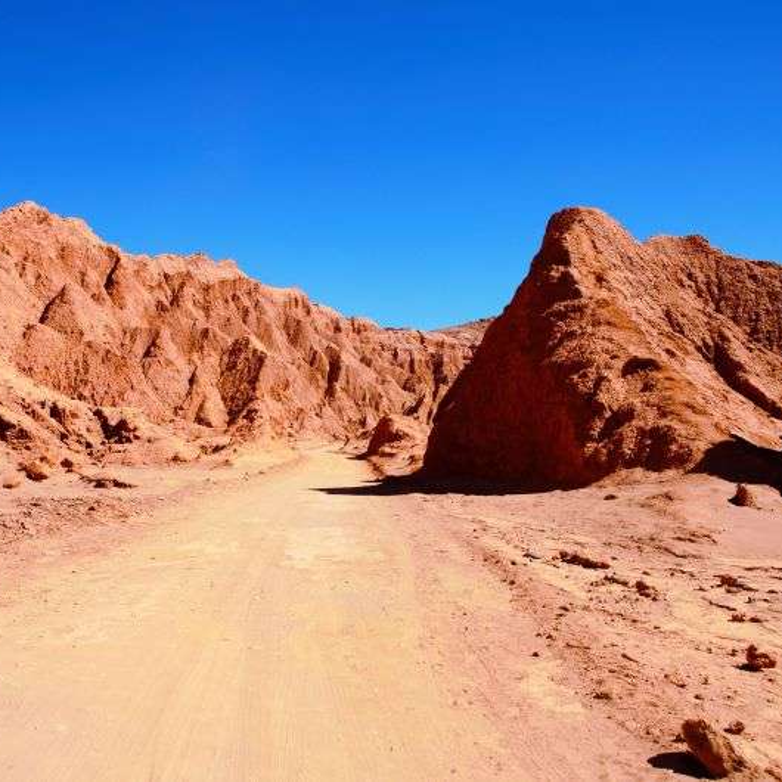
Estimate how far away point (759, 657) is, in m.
5.984
